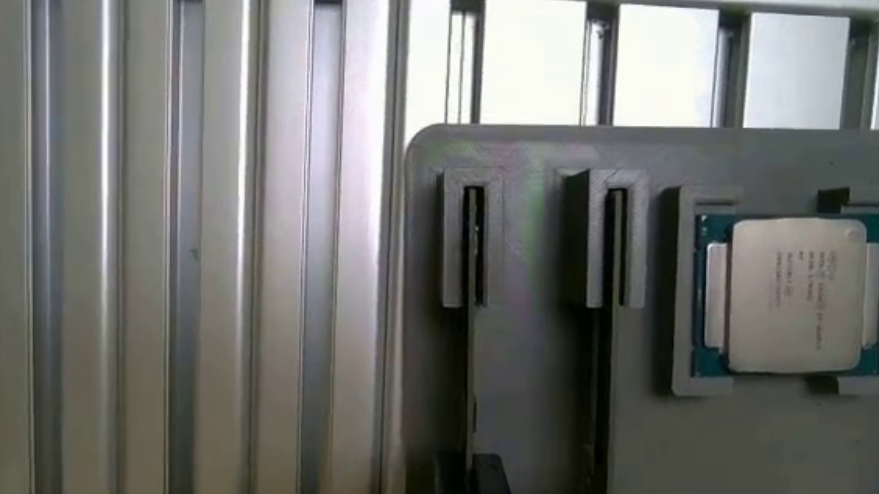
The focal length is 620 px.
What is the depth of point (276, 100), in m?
0.177
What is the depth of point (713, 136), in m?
0.174
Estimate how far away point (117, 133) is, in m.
0.177
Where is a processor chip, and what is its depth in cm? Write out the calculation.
Location: (798, 267)
Endpoints: (796, 218), (796, 371)
Apparent size = 371 - 218 = 153 px
True size: about 4.1 cm
Depth = focal length * true size / apparent size = 620 * 4.1 / 153 = 16.6 cm
